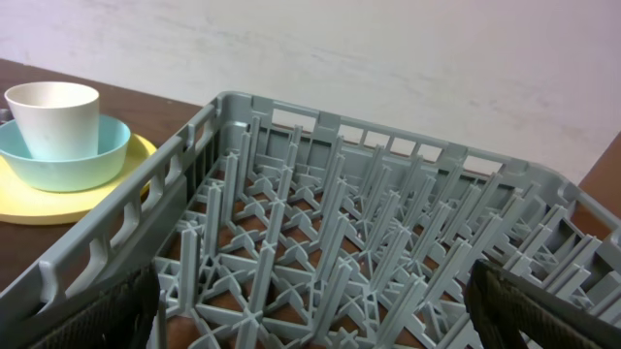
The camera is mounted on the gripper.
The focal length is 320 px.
The correct sideways move for the gripper to avoid the light blue bowl located at (x=56, y=174) is to the right.
From the round yellow plate located at (x=31, y=206), the jaws are off to the right as seen in the photo.
On the horizontal axis of the image, the gripper is positioned relative to the white cup located at (x=54, y=121) on the right.
Toward the light blue bowl located at (x=56, y=174), the white cup located at (x=54, y=121) must move in the image in this vertical direction: down.
